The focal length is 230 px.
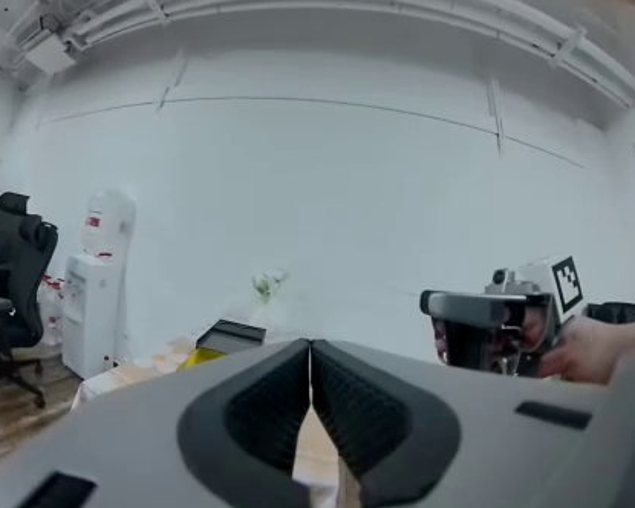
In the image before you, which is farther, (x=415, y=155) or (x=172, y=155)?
(x=172, y=155)

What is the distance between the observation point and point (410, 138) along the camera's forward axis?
1267 millimetres

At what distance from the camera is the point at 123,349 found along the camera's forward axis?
1.345 metres

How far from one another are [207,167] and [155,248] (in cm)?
65.8

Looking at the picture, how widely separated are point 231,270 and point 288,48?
1694mm

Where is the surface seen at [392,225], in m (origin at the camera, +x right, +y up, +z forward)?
(0.420, 0.154, 1.259)

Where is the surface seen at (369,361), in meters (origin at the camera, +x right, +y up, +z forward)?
(0.022, -0.045, 0.093)

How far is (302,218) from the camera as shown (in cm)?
129.2

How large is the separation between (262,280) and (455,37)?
236.4cm

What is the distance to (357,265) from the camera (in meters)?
1.265

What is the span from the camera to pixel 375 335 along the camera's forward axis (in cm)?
124.8

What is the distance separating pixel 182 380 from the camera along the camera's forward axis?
7.1 centimetres

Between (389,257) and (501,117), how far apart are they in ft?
4.256

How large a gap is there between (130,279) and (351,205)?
1.584m

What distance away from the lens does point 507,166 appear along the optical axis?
4.001 ft

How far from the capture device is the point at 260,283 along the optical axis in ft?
3.304

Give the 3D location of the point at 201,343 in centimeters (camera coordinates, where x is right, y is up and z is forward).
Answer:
(-37.9, -30.5, 69.5)

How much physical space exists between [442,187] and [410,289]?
0.626m

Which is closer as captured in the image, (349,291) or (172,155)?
(349,291)

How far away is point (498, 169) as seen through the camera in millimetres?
1223

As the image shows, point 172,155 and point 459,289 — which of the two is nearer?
point 459,289
